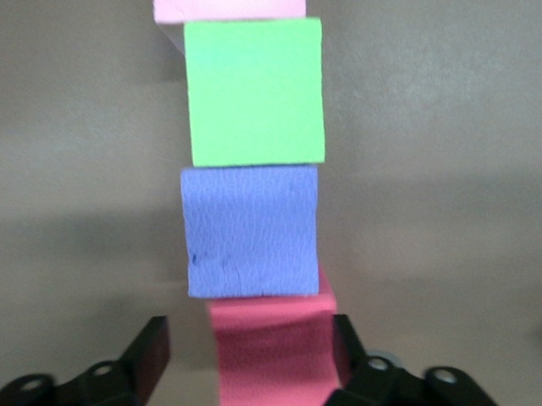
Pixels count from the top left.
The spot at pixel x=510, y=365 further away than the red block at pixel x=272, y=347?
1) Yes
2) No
1
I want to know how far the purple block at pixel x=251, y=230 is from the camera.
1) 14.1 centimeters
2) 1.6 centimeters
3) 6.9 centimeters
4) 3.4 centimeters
1
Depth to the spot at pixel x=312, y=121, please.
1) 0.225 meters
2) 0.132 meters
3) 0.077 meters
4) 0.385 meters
2
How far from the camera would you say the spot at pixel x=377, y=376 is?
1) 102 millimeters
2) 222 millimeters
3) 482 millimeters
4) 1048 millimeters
1
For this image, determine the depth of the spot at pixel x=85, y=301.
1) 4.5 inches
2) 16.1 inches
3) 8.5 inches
3
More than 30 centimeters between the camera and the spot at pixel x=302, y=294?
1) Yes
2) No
2
